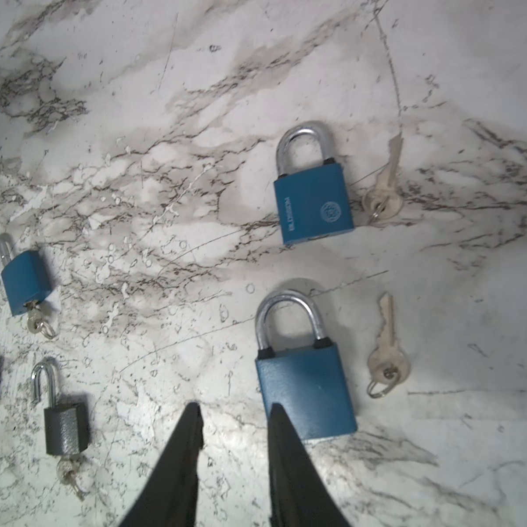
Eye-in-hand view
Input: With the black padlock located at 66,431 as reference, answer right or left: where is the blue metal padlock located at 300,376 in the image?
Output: right
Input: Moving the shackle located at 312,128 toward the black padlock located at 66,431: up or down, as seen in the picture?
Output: down
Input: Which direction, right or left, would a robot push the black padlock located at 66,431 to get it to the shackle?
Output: right
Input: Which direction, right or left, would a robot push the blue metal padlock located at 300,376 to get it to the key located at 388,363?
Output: right
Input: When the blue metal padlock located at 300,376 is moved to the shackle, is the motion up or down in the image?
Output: up
